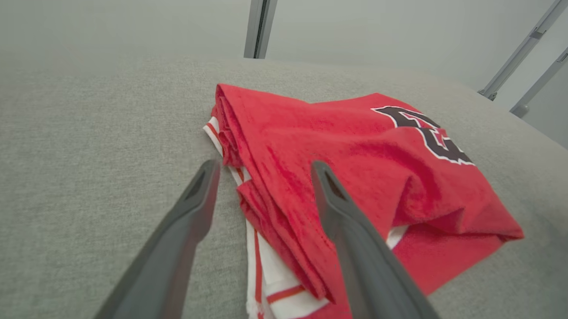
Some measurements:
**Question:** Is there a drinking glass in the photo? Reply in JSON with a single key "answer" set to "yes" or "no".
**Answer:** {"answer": "no"}

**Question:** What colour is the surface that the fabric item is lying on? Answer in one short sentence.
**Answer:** The surface is grey.

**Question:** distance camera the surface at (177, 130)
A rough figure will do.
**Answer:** Roughly 20 cm.

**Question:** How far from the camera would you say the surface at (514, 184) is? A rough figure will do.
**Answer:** I'd estimate 28 cm.

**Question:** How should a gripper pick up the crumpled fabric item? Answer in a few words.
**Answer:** Pinch a raised fold gently

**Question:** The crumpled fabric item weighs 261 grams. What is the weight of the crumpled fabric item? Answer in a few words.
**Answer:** 261 grams

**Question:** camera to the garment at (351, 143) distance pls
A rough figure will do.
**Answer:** Maybe 18 cm.

